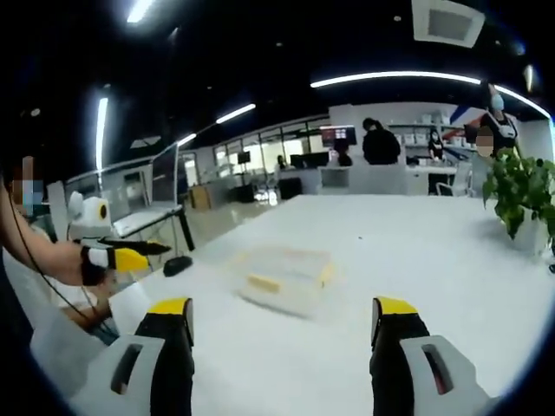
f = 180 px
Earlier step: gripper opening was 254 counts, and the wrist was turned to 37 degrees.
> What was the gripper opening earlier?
254 counts
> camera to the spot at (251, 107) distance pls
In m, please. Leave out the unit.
4.03
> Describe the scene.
A white table fills the foreground of a large office with a dark ceiling and bright strip lights. A clear container with yellow parts sits on the table between two yellow-tipped gripper jaws, and a leafy green plant stands on the right. An arm reaches in from the left, and several people are in the background.
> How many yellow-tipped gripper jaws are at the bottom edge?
Two
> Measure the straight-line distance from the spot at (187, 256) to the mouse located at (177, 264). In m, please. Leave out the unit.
0.05
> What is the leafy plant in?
The leafy plant is in a white pot.
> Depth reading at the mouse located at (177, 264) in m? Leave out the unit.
0.45
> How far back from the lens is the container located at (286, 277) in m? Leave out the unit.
0.39
